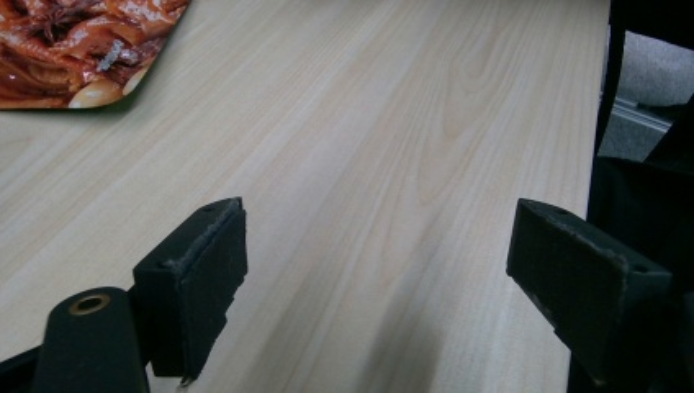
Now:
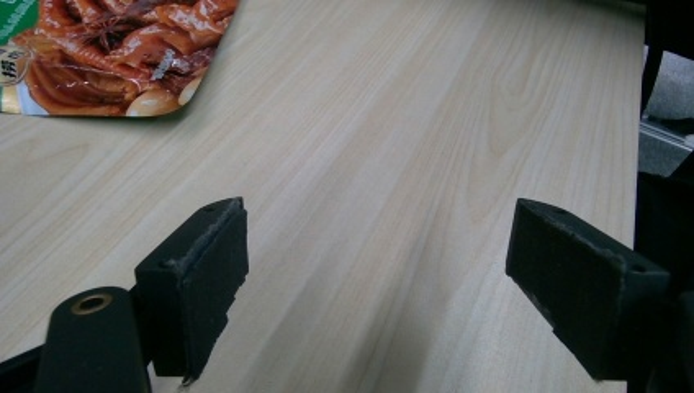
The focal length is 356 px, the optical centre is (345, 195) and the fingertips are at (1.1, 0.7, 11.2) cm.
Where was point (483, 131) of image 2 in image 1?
[438, 114]
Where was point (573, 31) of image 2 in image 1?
[537, 12]
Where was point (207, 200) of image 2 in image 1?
[150, 191]
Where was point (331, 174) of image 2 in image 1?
[279, 160]
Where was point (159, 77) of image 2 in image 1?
[105, 68]
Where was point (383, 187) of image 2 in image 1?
[331, 172]
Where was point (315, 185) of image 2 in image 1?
[261, 172]
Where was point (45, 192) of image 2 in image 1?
out of view
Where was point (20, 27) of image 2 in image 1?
out of view
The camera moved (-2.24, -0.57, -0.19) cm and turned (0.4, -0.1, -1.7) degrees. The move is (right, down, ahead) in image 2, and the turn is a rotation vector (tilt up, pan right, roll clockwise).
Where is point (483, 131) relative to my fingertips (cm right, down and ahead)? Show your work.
In image 1: (438, 114)
Lens distortion: small
With the camera's turn undone = (438, 114) rotated by (-0.4, 0.1, 1.7) degrees = (441, 119)
Disparity in x = 441 − 483 = -42 px
Pixels from centre = 441 − 345 = 96 px
Depth = (focal length × move right − pixels from centre × move ahead) / disparity = (356 × (-2.24) − 96 × (-0.19)) / (-42) = (-797.44 − (-18.24)) / (-42) = -779.2 / (-42) = 18.6 cm
Right of the camera = (x − centre x) × depth / focal length = (483 − 345) × 18.6 / 356 = 7.2 cm
Down from the camera = (y − centre y) × depth / focal length = (131 − 195) × 18.6 / 356 = -3.3 cm
From the fingertips = (right, down, depth) − fingertips = (7.2, -3.3, 18.6) − (1.1, 0.7, 11.2) = (6.1, -4.0, 7.4) cm
Would closing now pinch that exact spot? no
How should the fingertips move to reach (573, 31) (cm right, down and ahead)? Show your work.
In image 1: (537, 12)
Lens distortion: small
With the camera's turn undone = (537, 12) rotated by (-0.4, 0.1, 1.7) degrees = (542, 21)
Disparity in x = 542 − 573 = -31 px
Pixels from centre = 542 − 345 = 197 px
Depth = (focal length × move right − pixels from centre × move ahead) / disparity = (356 × (-2.24) − 197 × (-0.19)) / (-31) = (-797.44 − (-37.43)) / (-31) = -760.01 / (-31) = 24.5 cm
Right of the camera ≈ 15.9 cm
Down from the camera ≈ -11.4 cm
From the fingertips = (right, down, depth) − fingertips = (15.9, -11.4, 24.5) − (1.1, 0.7, 11.2) = (14.8, -12.1, 13.3) cm
Would closing now pinch that exact spot? no
